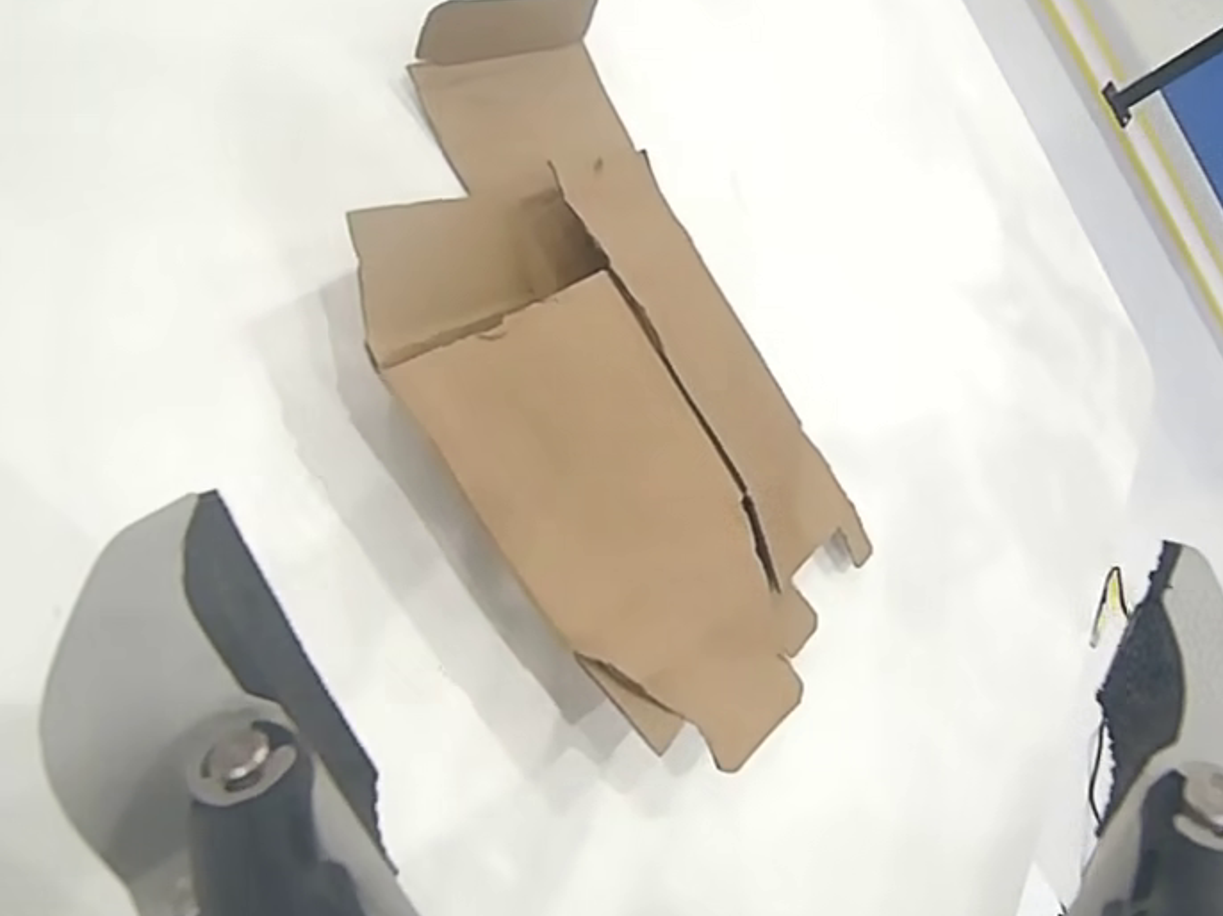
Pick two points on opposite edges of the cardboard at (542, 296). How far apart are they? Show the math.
True size ≈ 22.5 cm
Edges: (417, 49), (765, 736)
Size in the image = √((765 - 417)² + (736 - 49)²) = 770 px
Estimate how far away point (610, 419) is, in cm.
23.4
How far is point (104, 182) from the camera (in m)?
0.187
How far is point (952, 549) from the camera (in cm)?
39.6
